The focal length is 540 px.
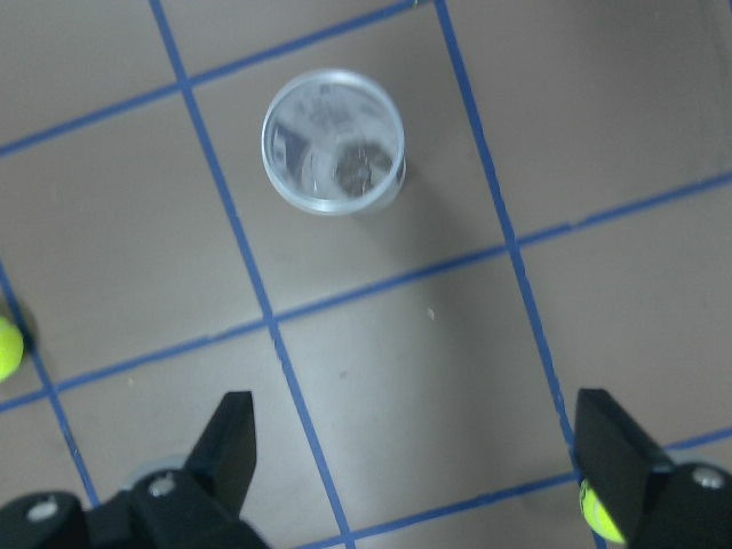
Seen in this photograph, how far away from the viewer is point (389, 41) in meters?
0.475

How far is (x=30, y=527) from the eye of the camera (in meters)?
0.088

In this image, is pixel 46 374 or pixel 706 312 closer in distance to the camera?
pixel 706 312

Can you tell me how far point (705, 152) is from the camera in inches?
18.65

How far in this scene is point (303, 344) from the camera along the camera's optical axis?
0.511 meters

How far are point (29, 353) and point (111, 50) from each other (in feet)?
0.994

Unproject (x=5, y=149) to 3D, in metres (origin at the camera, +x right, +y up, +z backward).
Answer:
(-0.350, 0.117, -0.503)

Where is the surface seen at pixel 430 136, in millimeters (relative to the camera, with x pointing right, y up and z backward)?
(50, 123, -483)

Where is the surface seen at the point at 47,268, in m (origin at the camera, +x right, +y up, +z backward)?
(-0.316, 0.004, -0.514)

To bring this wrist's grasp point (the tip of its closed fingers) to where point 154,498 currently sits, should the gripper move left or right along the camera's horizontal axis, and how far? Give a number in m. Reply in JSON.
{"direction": "left", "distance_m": 0.051}

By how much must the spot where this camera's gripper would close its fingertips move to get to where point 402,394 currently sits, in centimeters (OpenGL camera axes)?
(1.4, -7.8, -35.3)

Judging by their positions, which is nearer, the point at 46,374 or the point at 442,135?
the point at 442,135

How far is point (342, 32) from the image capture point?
47.6 centimetres

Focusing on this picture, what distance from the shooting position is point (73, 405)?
0.530 m

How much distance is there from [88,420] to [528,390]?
433 mm

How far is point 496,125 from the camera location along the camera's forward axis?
0.479 m

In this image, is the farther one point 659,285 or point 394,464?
point 394,464

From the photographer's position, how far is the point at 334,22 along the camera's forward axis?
47.5 centimetres

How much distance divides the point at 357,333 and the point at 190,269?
0.557 ft

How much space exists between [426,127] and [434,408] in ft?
0.865

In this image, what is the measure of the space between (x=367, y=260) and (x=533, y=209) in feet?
0.519

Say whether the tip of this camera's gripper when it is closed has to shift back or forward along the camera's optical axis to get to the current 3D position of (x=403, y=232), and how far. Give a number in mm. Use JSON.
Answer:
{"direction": "forward", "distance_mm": 335}

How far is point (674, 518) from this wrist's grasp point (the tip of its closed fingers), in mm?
83

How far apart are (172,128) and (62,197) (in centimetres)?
12.6

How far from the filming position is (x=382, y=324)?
0.505m
